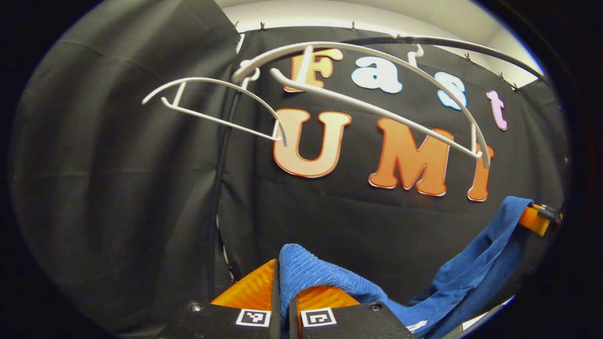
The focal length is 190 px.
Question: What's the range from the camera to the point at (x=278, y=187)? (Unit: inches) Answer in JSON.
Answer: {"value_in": 30.7}

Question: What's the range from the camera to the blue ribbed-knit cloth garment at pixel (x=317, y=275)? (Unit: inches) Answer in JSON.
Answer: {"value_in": 4.1}

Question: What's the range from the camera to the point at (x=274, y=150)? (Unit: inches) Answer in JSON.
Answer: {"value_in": 30.8}

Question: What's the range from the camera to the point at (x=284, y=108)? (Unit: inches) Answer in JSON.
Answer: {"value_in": 30.1}

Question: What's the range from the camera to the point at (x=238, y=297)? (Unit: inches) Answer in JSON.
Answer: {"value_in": 3.1}

